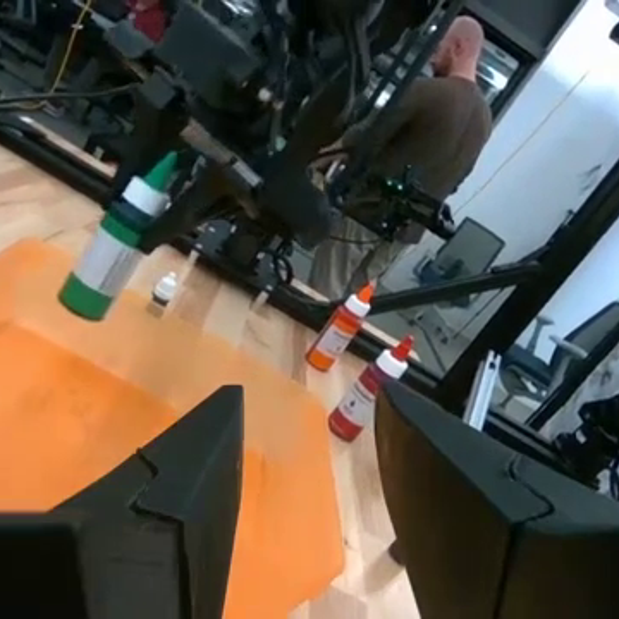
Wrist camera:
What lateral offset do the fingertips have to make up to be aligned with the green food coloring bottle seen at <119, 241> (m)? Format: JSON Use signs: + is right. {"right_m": -0.102}
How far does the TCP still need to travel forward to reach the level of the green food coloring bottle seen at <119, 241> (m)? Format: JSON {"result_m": 0.250}
